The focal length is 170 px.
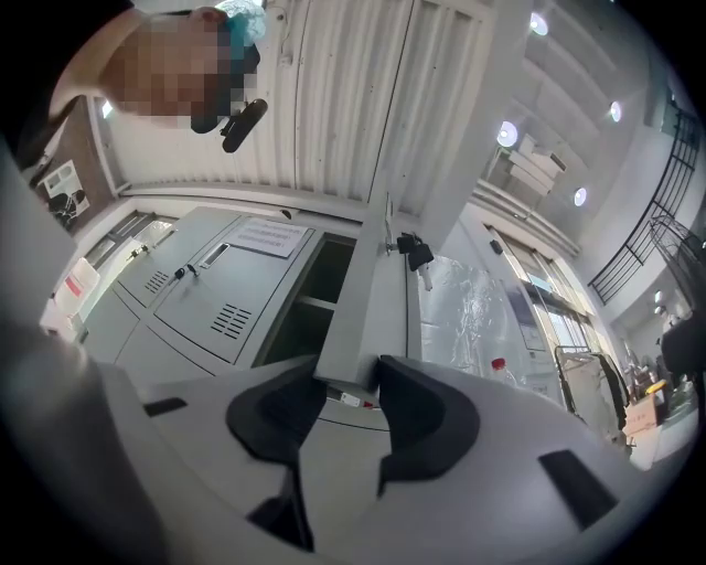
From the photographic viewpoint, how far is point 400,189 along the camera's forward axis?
1.324 metres

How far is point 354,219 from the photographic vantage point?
4.631 feet

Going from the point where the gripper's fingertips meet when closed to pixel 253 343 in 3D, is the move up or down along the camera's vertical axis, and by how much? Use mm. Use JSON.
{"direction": "down", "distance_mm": 65}

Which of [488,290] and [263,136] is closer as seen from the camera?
[488,290]

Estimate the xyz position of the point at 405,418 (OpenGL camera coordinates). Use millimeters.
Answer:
(27, -74, -70)

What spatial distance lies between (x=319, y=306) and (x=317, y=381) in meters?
0.321

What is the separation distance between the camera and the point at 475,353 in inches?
15.22

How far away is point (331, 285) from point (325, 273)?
0.054m

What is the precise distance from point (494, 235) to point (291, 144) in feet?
12.408

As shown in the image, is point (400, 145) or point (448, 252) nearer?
point (400, 145)

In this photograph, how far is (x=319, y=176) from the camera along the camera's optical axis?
53.64 inches

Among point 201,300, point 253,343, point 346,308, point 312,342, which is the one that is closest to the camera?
point 346,308

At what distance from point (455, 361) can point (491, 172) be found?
14.065 feet

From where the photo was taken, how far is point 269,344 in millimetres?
282

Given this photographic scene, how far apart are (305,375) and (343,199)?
1.595 metres

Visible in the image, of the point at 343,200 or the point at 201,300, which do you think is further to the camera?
the point at 343,200

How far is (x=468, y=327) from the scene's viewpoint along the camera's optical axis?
442 millimetres

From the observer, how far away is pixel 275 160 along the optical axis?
1.290 meters

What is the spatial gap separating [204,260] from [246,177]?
1.647 m

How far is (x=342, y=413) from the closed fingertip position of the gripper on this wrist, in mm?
187

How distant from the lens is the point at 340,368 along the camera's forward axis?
78 mm

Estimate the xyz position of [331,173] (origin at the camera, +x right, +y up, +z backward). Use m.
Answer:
(-0.191, 0.930, -1.343)

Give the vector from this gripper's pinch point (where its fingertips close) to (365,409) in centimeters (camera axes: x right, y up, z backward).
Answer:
(2.7, -15.4, -11.5)

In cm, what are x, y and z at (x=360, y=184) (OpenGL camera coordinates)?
(6.5, 82.7, -136.8)

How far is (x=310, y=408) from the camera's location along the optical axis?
0.252 ft

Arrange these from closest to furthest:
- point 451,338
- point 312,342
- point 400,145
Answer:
point 451,338, point 312,342, point 400,145

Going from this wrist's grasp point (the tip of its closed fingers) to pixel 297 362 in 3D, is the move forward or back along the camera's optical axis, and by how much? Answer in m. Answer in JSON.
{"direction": "back", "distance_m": 0.023}
